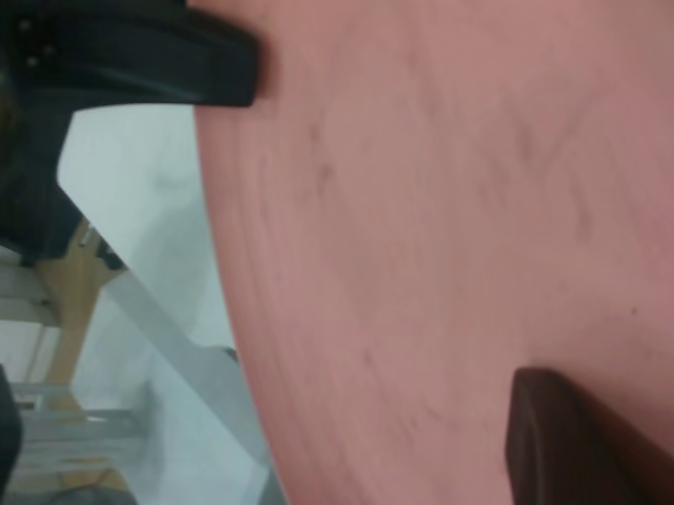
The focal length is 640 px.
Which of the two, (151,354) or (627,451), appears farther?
(151,354)

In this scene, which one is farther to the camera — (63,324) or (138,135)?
(63,324)

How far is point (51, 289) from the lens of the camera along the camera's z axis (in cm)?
371.0

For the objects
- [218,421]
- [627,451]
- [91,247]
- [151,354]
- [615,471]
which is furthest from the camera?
[91,247]

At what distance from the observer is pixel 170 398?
1371 millimetres

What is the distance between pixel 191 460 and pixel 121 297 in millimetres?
528

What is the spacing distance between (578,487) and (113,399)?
1.613m

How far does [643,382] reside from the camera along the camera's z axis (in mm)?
107

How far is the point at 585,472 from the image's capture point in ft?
0.295

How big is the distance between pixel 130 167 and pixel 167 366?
0.866 meters

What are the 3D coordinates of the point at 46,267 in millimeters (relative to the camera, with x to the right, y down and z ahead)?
(-1678, 58, 3805)

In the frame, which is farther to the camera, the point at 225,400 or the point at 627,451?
the point at 225,400

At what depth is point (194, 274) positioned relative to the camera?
0.500m

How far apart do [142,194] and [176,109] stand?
0.085 meters

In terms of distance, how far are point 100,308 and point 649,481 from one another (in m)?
1.724

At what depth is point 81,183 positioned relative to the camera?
2.306 feet

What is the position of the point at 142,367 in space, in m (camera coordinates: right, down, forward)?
(-0.437, 0.254, 1.487)

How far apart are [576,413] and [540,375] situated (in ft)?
0.050

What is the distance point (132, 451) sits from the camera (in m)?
1.435

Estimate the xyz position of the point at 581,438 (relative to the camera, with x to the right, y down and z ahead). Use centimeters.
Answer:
(3.8, 2.8, 9.9)

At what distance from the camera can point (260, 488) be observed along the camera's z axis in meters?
1.116

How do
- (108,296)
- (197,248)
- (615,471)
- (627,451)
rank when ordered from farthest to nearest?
(108,296) > (197,248) > (627,451) > (615,471)

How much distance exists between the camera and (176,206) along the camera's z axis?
537 millimetres
